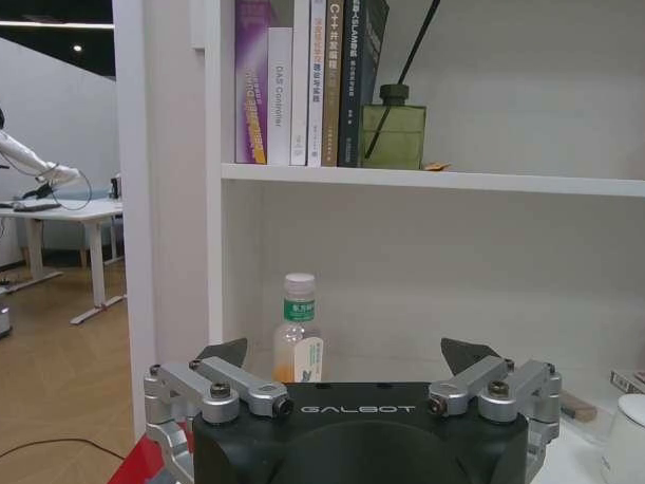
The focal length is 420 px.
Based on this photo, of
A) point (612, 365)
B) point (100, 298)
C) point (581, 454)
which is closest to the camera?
point (581, 454)

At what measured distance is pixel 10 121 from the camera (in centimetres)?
385.5

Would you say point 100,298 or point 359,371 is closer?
point 359,371

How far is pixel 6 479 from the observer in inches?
56.91

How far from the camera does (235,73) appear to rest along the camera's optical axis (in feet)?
1.755

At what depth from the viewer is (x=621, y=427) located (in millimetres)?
454

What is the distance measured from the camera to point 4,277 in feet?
12.445

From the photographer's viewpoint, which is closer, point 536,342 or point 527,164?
point 527,164

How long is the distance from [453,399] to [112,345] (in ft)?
9.151

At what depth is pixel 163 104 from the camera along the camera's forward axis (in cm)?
73.7

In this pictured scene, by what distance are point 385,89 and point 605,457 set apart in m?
0.535

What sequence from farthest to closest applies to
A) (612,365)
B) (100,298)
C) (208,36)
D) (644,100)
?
(100,298) → (612,365) → (644,100) → (208,36)

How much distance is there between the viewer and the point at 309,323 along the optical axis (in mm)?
551

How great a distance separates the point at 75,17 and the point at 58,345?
405.7cm

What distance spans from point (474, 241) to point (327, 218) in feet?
0.858

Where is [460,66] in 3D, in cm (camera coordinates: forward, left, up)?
(68.2, -22.6, 28.7)

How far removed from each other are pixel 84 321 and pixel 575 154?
10.050 feet

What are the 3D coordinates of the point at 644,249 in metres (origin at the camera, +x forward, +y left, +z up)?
(0.712, -0.558, -0.014)

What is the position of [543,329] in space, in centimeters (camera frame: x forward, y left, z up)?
(74.7, -40.2, -15.9)

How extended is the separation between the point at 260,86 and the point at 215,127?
0.300 feet

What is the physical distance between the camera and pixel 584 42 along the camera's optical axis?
26.09 inches

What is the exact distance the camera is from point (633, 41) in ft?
2.158

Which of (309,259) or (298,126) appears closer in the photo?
(298,126)
